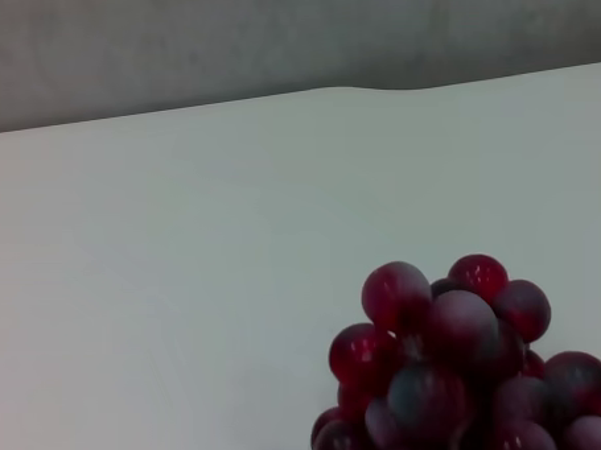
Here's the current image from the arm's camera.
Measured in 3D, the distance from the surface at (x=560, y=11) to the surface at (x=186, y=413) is 355 millimeters.
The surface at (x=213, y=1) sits 467 millimeters from the camera.
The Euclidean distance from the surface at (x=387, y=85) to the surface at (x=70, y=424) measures 309 millimeters.
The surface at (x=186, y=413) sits 274 millimeters from the camera.
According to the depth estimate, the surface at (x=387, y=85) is 507 millimeters from the camera.
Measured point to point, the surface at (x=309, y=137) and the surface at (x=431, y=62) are 111 millimeters apart.
